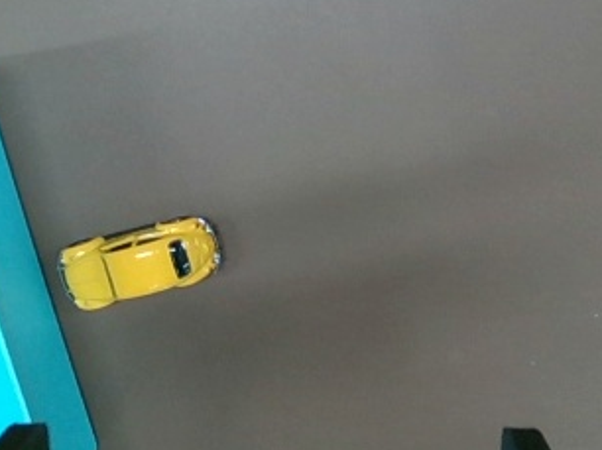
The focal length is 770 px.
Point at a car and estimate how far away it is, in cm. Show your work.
Pixel: (105, 270)
Endpoints: (63, 281), (220, 241)
Size in pixels = sqrt((220 - 63)**2 + (281 - 241)**2) = 162 px
True size ~ 10.9 cm
Depth = focal length * true size / size in pixels = 770 * 10.9 / 162 = 51.8 cm
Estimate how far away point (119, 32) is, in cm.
51.3
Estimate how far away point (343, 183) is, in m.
0.533
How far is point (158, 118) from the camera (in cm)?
52.3
